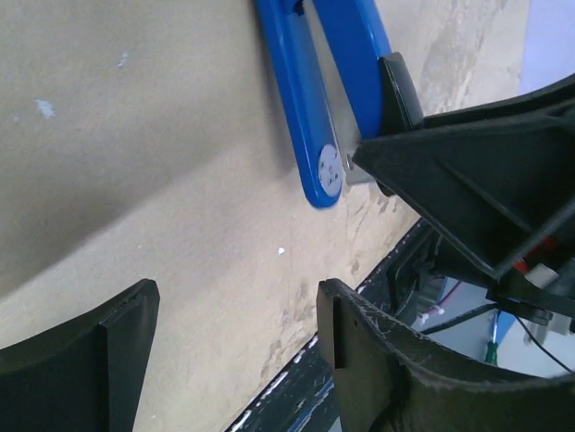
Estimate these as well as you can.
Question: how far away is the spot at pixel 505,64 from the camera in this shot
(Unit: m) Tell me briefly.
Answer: Depth: 0.534 m.

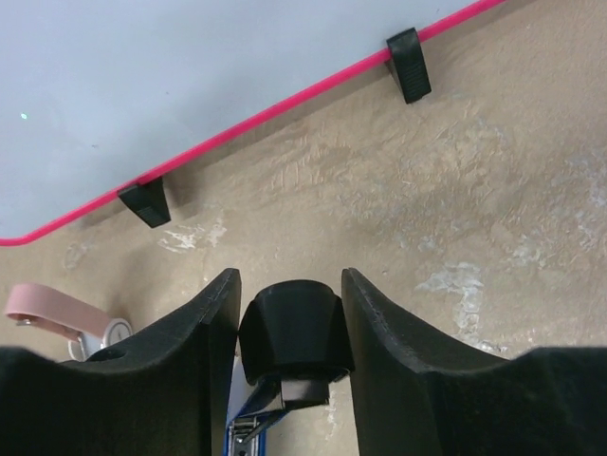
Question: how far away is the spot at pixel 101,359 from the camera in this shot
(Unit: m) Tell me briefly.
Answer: Depth: 0.069 m.

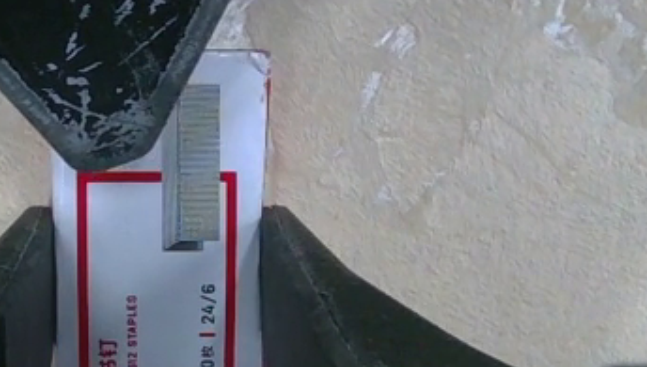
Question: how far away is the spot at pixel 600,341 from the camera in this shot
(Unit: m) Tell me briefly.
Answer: Depth: 0.176 m.

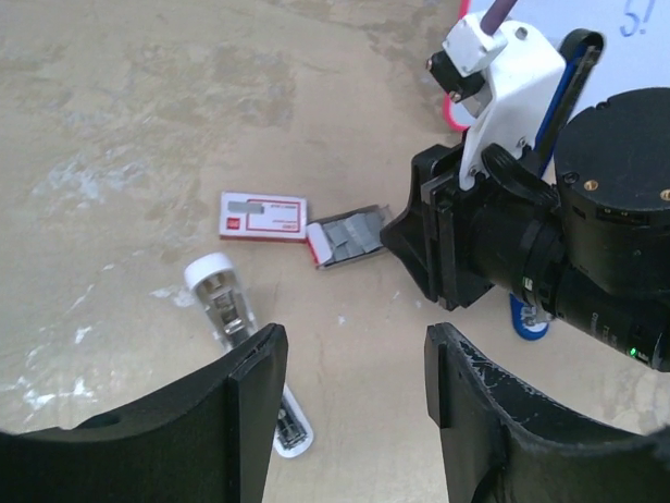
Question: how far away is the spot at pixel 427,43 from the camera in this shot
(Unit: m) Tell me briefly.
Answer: Depth: 0.488 m.

